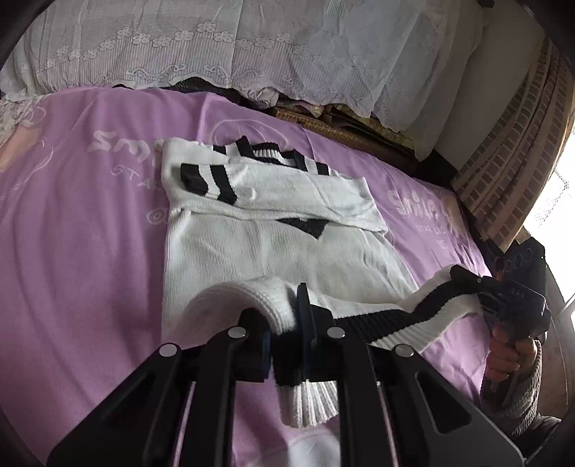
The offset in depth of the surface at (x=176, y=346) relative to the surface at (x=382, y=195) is -40.5 cm.
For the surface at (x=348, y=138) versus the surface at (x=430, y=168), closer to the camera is the surface at (x=348, y=138).
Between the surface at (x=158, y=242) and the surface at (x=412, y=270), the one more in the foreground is the surface at (x=158, y=242).
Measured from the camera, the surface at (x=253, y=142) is 39.2 cm away.
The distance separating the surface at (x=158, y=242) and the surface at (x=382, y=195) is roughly 45.7 cm.
